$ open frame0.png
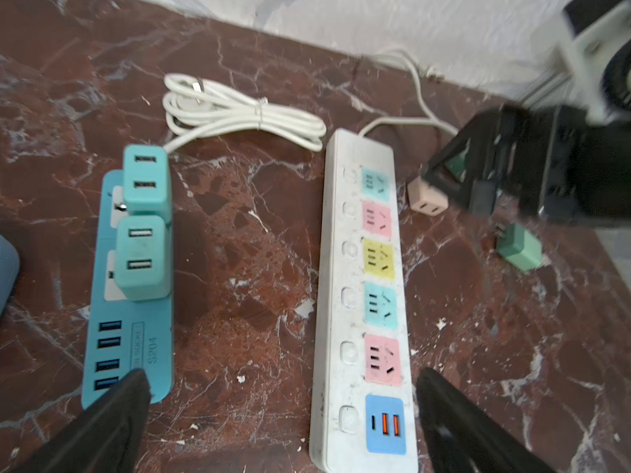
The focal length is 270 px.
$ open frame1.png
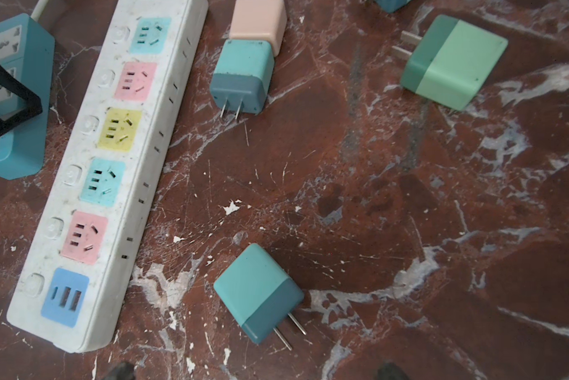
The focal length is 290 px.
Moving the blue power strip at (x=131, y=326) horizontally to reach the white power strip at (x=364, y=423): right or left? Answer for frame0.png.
right
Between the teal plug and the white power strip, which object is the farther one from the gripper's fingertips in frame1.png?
teal plug
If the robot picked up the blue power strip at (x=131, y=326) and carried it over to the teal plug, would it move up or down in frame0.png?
up
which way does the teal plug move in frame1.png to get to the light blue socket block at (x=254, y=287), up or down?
down
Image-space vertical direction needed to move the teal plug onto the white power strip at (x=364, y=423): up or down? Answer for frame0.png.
down
